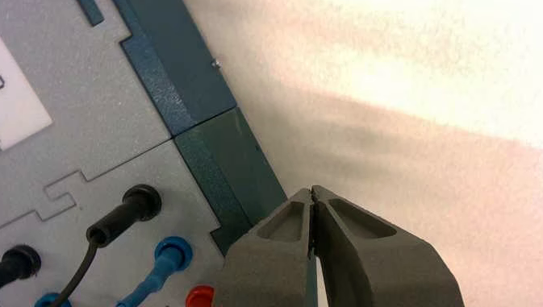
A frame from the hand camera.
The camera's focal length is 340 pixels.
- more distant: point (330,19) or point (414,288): point (330,19)
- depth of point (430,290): 3 inches
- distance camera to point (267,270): 3 inches
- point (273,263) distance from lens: 3 inches
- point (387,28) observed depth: 7 inches
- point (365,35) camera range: 7 inches
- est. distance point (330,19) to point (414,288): 6 inches
